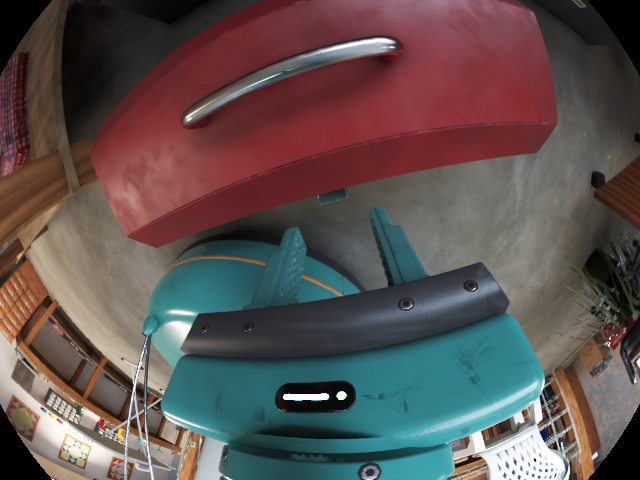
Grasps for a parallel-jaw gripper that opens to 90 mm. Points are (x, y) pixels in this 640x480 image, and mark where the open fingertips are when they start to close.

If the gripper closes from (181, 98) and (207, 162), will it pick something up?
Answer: No

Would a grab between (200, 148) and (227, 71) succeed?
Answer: Yes

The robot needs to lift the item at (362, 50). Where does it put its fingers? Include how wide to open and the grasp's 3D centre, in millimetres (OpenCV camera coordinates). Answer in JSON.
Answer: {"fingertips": [[278, 54], [295, 102]], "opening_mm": 34, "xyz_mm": [-19, -95, 101]}

